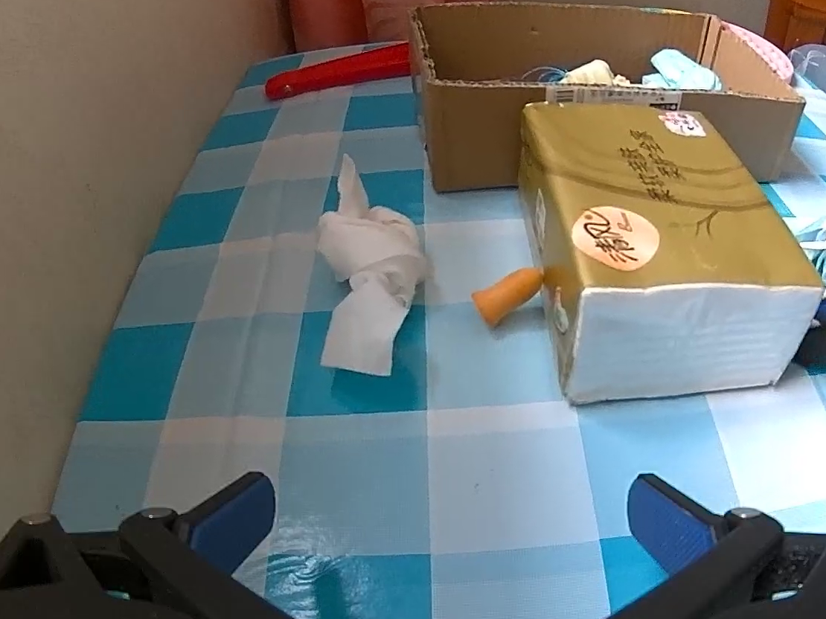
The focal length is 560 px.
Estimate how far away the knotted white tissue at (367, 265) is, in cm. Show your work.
Actual size: about 4.3 cm
Endpoints: (330, 265), (427, 265)
Apparent size = 427 - 330 = 97 px
Distance = focal length * actual size / apparent size = 560 * 4.3 / 97 = 24.8 cm
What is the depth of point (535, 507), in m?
0.181
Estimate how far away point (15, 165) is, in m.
0.168
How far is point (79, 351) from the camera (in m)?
0.220
